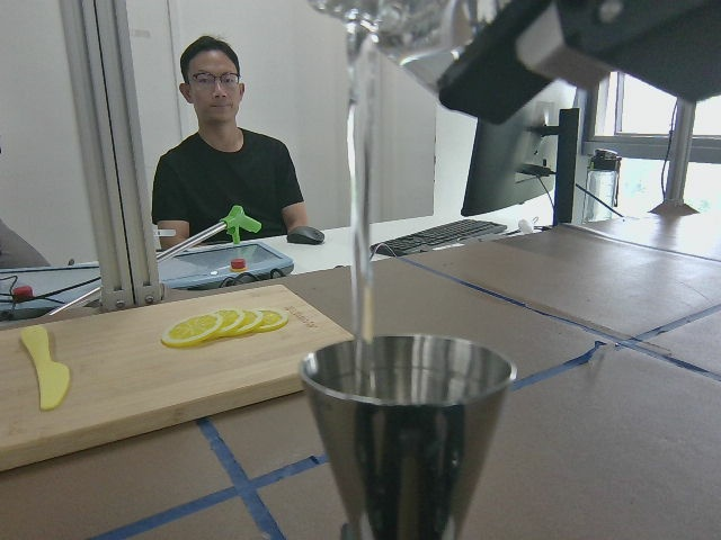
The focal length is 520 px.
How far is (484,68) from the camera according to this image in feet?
0.58

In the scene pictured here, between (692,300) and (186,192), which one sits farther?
(186,192)

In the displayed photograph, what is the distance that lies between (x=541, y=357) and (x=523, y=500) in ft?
0.68

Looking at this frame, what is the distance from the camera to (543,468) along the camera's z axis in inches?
13.40

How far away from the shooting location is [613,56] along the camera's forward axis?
12.5 centimetres

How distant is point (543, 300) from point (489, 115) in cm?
48.6

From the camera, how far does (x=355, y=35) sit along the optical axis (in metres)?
0.15

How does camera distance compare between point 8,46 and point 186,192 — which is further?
point 8,46

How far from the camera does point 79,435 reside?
0.36 m

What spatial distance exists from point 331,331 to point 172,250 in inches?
26.77

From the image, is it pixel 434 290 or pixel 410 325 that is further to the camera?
pixel 434 290

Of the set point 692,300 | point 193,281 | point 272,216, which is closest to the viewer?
point 692,300

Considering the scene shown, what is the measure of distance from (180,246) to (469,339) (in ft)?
2.48

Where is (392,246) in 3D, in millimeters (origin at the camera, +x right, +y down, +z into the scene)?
(77, -64, 1277)

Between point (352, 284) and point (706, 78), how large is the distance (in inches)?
23.47

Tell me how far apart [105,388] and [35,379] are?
0.215ft

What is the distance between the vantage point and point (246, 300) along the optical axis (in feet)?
1.99

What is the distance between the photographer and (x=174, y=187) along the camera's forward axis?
1.65 m

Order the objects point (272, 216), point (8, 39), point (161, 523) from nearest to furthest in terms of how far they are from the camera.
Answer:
point (161, 523)
point (272, 216)
point (8, 39)

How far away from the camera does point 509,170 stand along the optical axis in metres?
1.08

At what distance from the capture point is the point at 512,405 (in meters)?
0.42

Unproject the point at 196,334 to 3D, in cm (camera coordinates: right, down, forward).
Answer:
(-15.5, 5.8, 49.4)

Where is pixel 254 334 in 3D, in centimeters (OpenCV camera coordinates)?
(-10.5, 6.0, 51.1)
